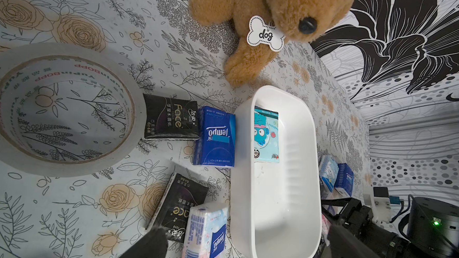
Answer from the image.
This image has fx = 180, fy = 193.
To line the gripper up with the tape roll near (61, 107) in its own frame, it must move 3.5 centimeters up.
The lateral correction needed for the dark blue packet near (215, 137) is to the left.
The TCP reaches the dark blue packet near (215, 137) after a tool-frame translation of 3.8 centimeters to the left, 2.0 centimeters down and 14.4 centimeters forward.
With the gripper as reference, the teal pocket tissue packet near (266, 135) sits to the right.
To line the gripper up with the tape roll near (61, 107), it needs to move 17.1 centimeters to the left.
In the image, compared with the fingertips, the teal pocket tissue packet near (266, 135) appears higher.
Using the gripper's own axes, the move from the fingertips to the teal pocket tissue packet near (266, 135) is 3.2 centimeters to the right, 2.5 centimeters down and 16.1 centimeters forward.
